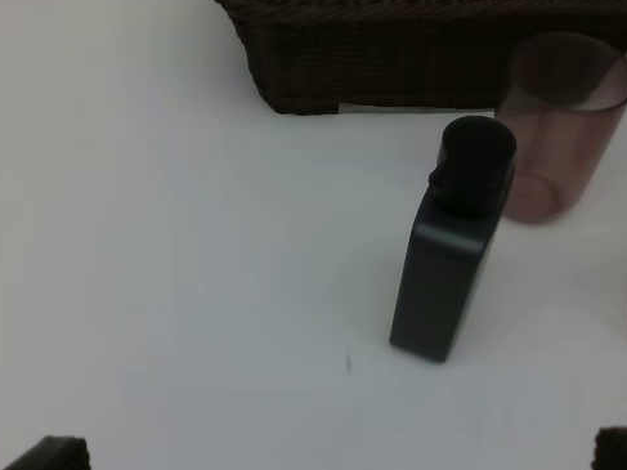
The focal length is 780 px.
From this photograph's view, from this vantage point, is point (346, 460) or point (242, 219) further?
point (242, 219)

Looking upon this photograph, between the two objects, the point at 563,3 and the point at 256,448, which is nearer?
the point at 256,448

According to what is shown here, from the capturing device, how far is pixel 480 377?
0.424 m

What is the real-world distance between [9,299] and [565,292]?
321mm

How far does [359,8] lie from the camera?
46.4cm

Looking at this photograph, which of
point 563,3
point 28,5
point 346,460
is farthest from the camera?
point 28,5

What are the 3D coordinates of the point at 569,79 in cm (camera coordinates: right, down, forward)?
(14.9, -9.1, 46.3)

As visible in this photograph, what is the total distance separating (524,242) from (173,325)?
22.1 centimetres

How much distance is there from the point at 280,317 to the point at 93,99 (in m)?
0.231

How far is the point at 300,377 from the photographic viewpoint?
41.8cm

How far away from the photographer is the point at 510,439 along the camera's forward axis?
0.400 m

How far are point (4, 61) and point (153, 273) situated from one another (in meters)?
0.239

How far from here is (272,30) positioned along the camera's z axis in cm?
48.5

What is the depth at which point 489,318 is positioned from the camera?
1.476ft

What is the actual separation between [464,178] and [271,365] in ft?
0.500

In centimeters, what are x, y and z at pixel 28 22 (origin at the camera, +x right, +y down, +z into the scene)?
(-22.2, -16.6, 62.1)

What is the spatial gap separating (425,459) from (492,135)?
0.162 metres

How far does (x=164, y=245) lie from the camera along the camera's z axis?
0.476 metres

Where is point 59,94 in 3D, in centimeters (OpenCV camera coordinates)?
(-18.1, -10.0, 56.6)

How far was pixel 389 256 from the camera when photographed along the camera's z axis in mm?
478

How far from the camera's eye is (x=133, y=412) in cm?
40.0

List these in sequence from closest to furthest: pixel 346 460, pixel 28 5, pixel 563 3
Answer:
pixel 346 460 → pixel 563 3 → pixel 28 5

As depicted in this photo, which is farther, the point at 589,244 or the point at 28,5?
the point at 28,5
